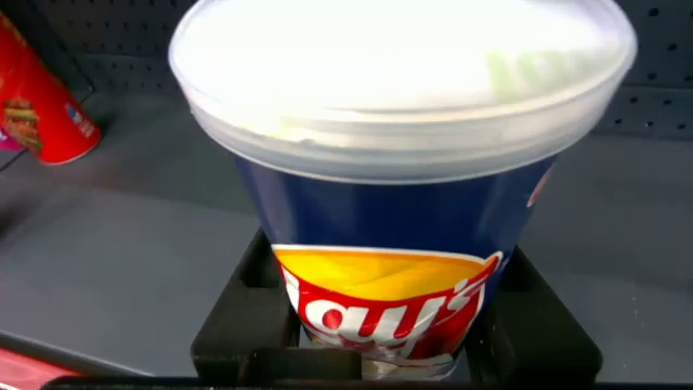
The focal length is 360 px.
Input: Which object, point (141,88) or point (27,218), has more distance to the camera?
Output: Point (141,88)
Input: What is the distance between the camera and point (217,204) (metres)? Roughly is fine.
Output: About 0.32 m
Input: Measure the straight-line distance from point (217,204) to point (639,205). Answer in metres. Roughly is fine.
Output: About 0.35 m
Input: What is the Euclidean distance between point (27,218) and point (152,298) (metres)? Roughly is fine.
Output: About 0.17 m
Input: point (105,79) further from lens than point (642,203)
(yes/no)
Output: Yes
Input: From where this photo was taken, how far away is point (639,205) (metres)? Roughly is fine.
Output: About 0.29 m
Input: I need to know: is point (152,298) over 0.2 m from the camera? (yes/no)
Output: Yes
